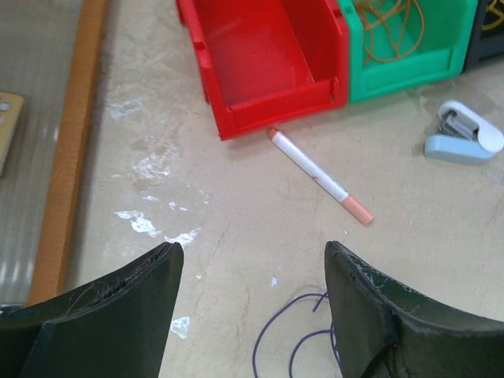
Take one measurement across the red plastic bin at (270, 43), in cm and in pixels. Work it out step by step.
Actual size ≈ 12.1 cm
Edge pixels: (200, 70), (347, 28)
Size in pixels = √((347 − 200)² + (70 − 28)²) = 153 px
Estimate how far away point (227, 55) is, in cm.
33.7
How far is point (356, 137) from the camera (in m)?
0.331
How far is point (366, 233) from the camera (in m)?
0.310
